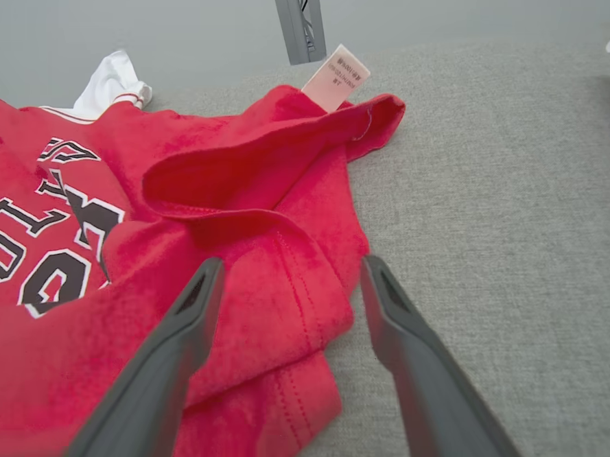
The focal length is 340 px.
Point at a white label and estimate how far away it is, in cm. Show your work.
Location: (341, 75)
Edges: (316, 102), (356, 58)
Size in pixels = √((356 − 316)² + (102 − 58)²) = 59 px
Actual size ≈ 3.0 cm
Distance from the camera = focal length × actual size ÷ size in pixels = 340 × 3.0 ÷ 59 = 17.3 cm
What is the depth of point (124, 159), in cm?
22.2
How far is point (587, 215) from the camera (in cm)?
13.8
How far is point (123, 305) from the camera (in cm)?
12.0
